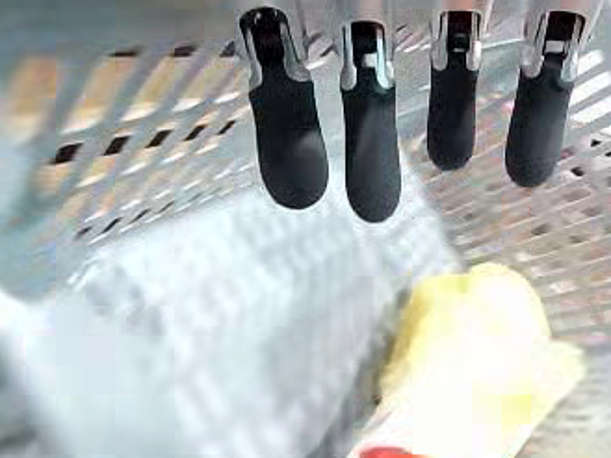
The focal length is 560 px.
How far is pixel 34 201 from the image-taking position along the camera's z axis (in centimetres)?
17.0

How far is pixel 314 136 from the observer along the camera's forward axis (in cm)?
12.6

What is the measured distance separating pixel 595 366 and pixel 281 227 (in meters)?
0.222

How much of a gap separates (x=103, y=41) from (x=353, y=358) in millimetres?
236

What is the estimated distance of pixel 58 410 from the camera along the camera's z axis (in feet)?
0.383

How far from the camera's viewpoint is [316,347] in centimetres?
31.8

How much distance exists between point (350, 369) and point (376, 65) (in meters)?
0.230

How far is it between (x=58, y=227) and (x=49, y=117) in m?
0.075

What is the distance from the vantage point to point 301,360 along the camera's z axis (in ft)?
1.020

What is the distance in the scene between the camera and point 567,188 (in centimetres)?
32.5

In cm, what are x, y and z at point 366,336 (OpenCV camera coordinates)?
(3.7, 6.3, 33.3)

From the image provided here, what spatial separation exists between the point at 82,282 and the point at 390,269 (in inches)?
6.79

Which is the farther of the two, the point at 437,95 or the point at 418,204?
the point at 418,204

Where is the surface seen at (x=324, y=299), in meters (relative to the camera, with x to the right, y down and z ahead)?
(0.012, 0.040, 0.331)

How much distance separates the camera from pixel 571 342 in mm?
361

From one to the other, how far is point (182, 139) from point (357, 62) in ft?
0.331

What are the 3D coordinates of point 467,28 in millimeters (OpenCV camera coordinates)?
(37, -47, 124)

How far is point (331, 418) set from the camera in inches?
12.05

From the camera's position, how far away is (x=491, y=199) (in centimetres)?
36.3

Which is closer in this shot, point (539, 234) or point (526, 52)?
point (526, 52)
